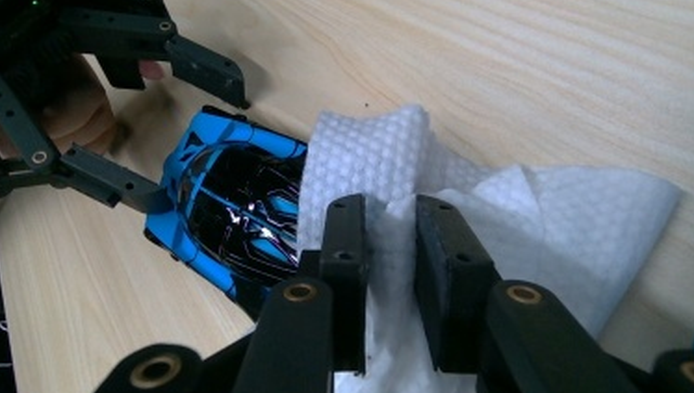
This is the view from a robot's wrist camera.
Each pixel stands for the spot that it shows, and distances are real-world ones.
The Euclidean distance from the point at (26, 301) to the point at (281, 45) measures 238 millimetres.
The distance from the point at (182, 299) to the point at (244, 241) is 63 millimetres.
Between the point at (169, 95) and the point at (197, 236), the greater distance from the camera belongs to the point at (169, 95).
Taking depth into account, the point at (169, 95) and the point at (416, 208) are 212 millimetres apart.
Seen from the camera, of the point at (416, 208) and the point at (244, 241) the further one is the point at (244, 241).
